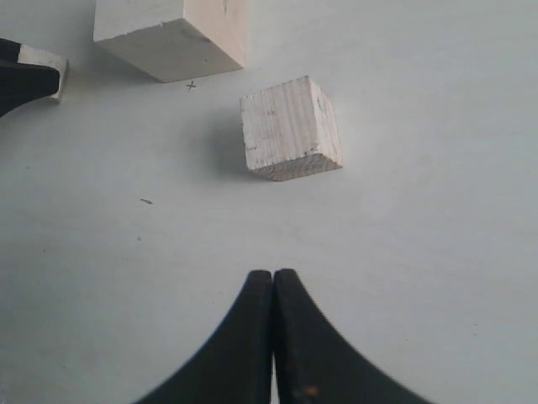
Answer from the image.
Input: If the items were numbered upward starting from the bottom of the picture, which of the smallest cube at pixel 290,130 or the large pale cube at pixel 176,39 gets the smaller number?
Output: the smallest cube
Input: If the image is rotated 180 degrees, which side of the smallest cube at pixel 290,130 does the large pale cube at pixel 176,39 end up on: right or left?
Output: right
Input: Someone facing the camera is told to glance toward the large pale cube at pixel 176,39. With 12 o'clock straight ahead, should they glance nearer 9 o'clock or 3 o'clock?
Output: 3 o'clock
